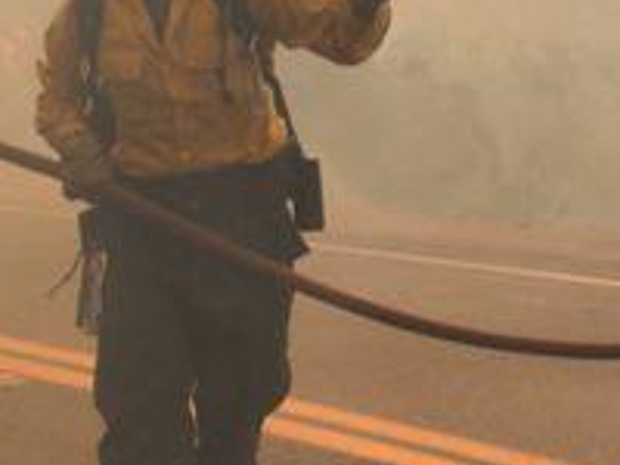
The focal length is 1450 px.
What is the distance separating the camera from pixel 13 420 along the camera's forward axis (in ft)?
19.0

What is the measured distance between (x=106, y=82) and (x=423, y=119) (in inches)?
863

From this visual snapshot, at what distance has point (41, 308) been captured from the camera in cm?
795

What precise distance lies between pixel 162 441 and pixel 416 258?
6.36 m

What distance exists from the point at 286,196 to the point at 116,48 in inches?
24.9

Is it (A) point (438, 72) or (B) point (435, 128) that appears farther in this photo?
(A) point (438, 72)

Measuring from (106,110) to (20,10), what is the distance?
1946 cm

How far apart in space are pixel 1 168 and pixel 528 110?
880 inches

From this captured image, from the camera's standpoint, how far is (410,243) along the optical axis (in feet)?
35.9

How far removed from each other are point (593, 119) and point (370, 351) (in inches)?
1222

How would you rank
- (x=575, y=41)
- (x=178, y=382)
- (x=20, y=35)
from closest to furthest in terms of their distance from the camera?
1. (x=178, y=382)
2. (x=20, y=35)
3. (x=575, y=41)

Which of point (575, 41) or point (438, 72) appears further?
point (575, 41)

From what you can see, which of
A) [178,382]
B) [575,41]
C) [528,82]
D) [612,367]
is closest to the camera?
[178,382]

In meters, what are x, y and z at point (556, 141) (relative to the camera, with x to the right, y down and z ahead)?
(5.58, -2.10, 34.52)

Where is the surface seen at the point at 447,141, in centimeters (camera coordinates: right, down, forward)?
(232, -157, 2550)

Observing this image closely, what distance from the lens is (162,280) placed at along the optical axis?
3.88 meters

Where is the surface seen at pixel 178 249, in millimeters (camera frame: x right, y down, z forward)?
(-351, 45, 3859)

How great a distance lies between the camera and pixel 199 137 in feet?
12.6

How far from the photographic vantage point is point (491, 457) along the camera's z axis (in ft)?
17.8

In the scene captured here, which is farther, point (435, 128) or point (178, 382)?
point (435, 128)

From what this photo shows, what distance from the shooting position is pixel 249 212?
393 centimetres

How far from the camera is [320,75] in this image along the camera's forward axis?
25789mm

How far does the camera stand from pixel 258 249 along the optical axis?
3.94 metres
